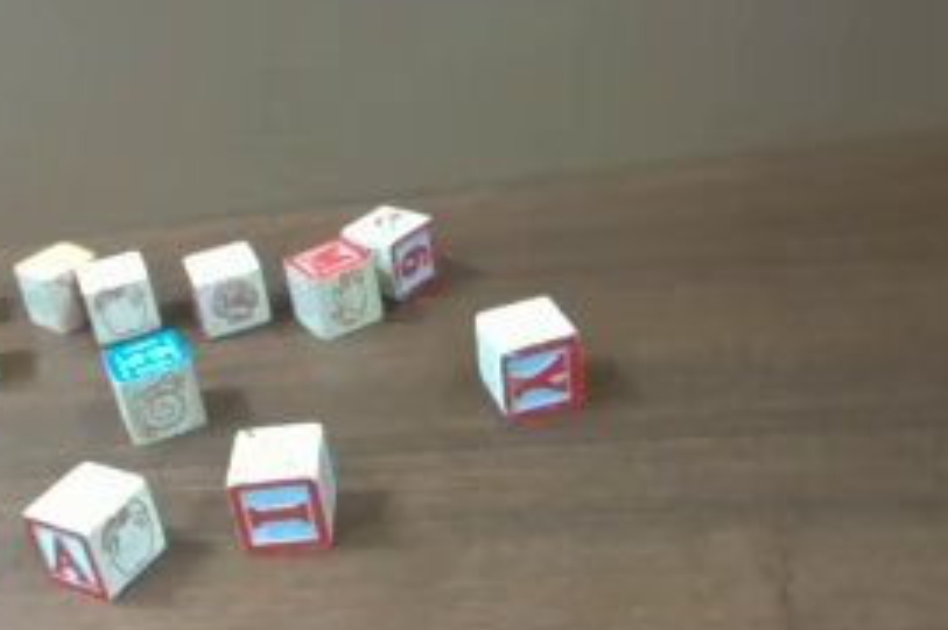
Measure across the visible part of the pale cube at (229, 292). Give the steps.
Real size ≈ 3.7 cm
Edges: (217, 250), (241, 331)
Size in the image = √((241 - 217)² + (331 - 250)²) = 84 px
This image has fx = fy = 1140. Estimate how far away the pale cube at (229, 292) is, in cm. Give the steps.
Distance = focal length × real size / size in the image = 1140 × 3.7 / 84 = 50.2 cm
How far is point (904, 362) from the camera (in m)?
0.400
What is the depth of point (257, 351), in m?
0.486
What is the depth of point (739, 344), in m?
0.427
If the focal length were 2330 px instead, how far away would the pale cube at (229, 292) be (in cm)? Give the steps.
Distance = focal length × real size / size in the image = 2330 × 3.7 / 84 = 102.6 cm
